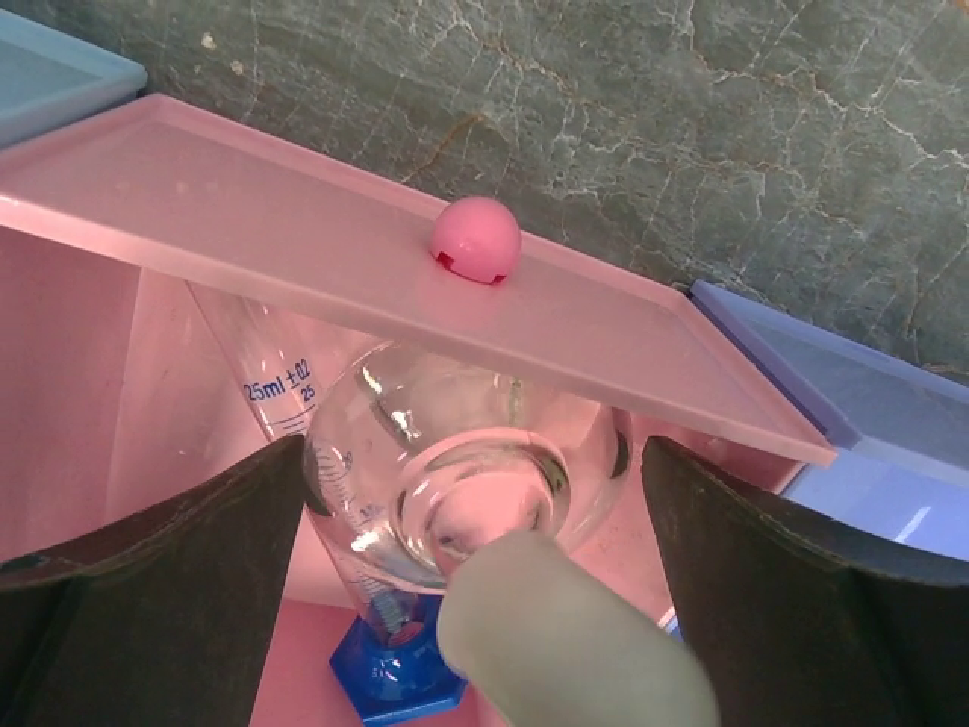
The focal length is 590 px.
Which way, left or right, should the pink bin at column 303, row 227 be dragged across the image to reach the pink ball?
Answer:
Right.
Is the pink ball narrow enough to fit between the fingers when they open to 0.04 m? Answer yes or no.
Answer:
Yes.
